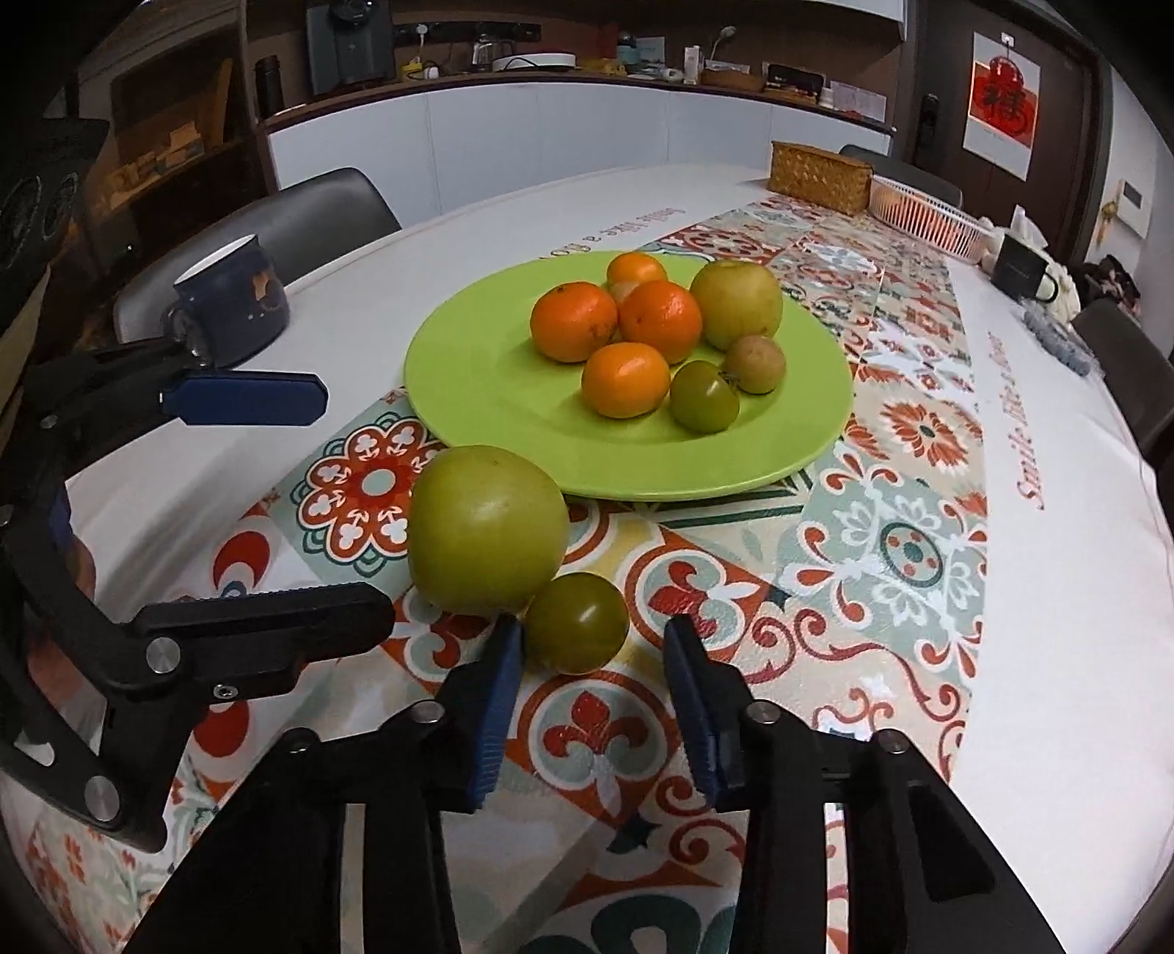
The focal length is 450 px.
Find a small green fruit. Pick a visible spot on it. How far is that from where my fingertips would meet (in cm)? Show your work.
Where the fingertips would meet: pixel (597, 630), depth ≈ 12.9 cm
Small green fruit: pixel (577, 622), depth ≈ 11.0 cm
Forward = object depth - fingertip depth = 11.0 - 12.9 = -1.9 cm
Right of the fingertips ≈ -0.5 cm
Down from the fingertips ≈ -0.7 cm
Total distance = sqrt(forward^2 + right^2 + down^2) = sqrt((-1.9)^2 + (-0.5)^2 + (-0.7)^2) = 2.1 cm
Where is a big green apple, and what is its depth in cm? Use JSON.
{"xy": [486, 530], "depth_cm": 10.7}
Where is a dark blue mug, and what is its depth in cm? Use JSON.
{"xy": [232, 297], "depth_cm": 21.7}
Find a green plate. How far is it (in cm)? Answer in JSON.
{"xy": [470, 381], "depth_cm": 19.3}
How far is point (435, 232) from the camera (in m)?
0.406
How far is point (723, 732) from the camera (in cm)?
7.4
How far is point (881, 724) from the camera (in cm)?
10.8
